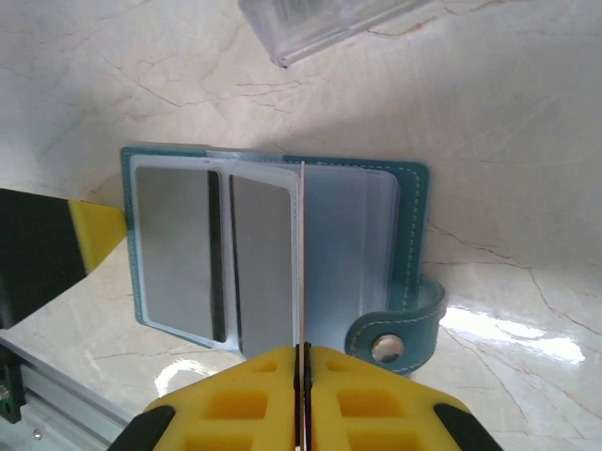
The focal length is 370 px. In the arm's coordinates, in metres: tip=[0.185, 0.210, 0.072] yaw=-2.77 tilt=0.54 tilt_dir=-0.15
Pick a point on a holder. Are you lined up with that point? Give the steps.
Holder: pixel (409, 236)
Going straight down, the gripper lands at: (369, 291)
Offset right in the image ~ 0.013 m
Offset up in the image ~ 0.023 m
Image right, in the arm's axes = (cos(yaw), sin(yaw)) = (cos(-2.77), sin(-2.77)) = (-0.932, -0.363)
Image up, in the arm's axes = (-sin(yaw), cos(yaw)) = (0.363, -0.932)
Move = offset right * image right + offset up * image up = 0.013 * (-0.932, -0.363) + 0.023 * (0.363, -0.932) = (-0.004, -0.026) m
Target = tip + move = (0.185, 0.210) + (-0.004, -0.026) = (0.181, 0.184) m
Distance to move = sqrt((-0.004)**2 + (-0.026)**2) = 0.026 m
Lined up (within 0.02 m)? 0.026 >= 0.02, so no
